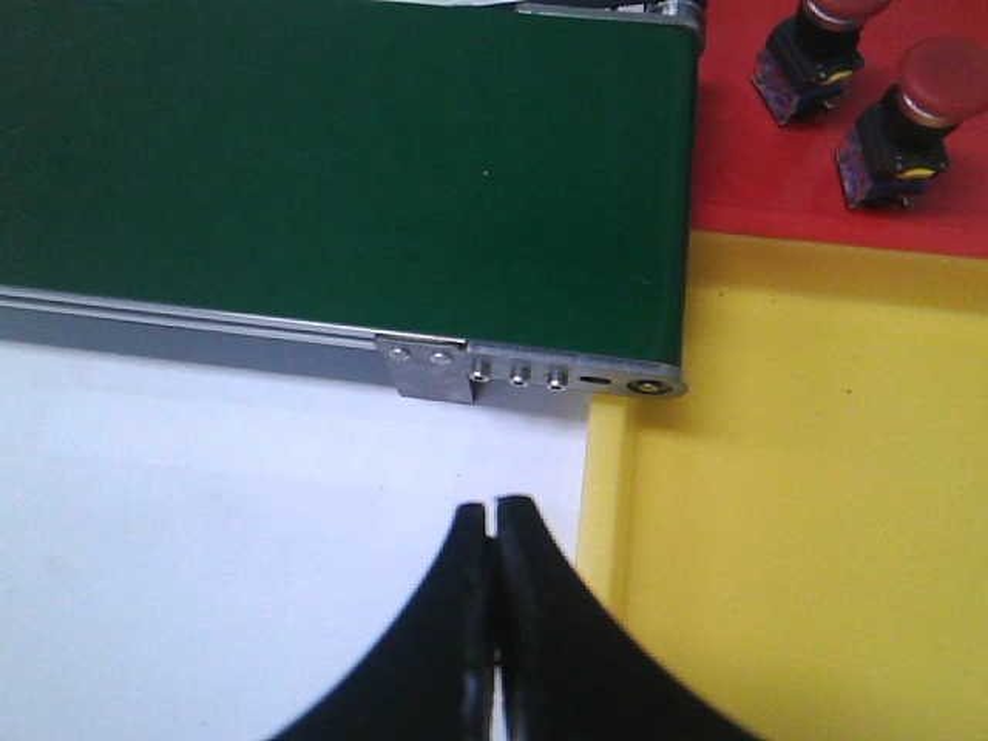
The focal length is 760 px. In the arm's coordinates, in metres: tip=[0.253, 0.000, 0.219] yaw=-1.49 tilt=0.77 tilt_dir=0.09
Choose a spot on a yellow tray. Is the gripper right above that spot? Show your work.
Yellow tray: at (818, 508)
Going straight down, the gripper lands at: (514, 639)
Offset right in the image ≈ 0.126 m
Offset up in the image ≈ 0.048 m
Image right, in the arm's axes = (cos(yaw), sin(yaw)) = (cos(-1.49), sin(-1.49)) = (0.081, -0.997)
Image up, in the arm's axes = (-sin(yaw), cos(yaw)) = (0.997, 0.081)
Move = offset right × image right + offset up × image up = 0.126 × (0.081, -0.997) + 0.048 × (0.997, 0.081) = (0.058, -0.122) m
Target = tip + move = (0.253, 0.000) + (0.058, -0.122) = (0.311, -0.122) m
Length of the move = √(0.058² + (-0.122)²) = 0.135 m
Lined up (within 0.02 m)? 0.135 ≥ 0.02, so no
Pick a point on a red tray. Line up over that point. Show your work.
Red tray: at (740, 172)
Going straight down, the gripper lands at: (514, 639)
Offset right in the image ≈ 0.116 m
Offset up in the image ≈ 0.209 m
Image right, in the arm's axes = (cos(yaw), sin(yaw)) = (cos(-1.49), sin(-1.49)) = (0.081, -0.997)
Image up, in the arm's axes = (-sin(yaw), cos(yaw)) = (0.997, 0.081)
Move = offset right × image right + offset up × image up = 0.116 × (0.081, -0.997) + 0.209 × (0.997, 0.081) = (0.218, -0.099) m
Target = tip + move = (0.253, 0.000) + (0.218, -0.099) = (0.471, -0.099) m
Length of the move = √(0.218² + (-0.099)²) = 0.239 m
Lined up before moving (within 0.02 m)? 0.239 ≥ 0.02, so no
